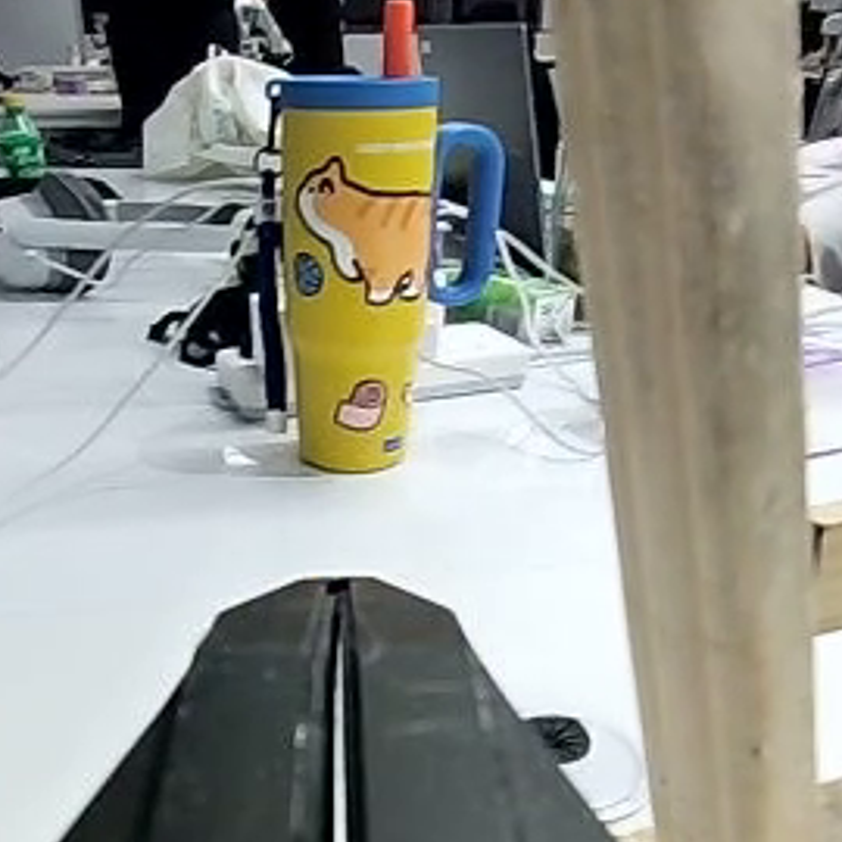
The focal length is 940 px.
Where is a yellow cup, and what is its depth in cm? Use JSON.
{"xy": [363, 138], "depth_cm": 47.3}
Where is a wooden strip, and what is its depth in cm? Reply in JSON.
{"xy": [675, 76], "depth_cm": 13.3}
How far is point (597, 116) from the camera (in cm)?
14.9
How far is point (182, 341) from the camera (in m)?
0.778
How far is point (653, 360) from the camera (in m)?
0.156
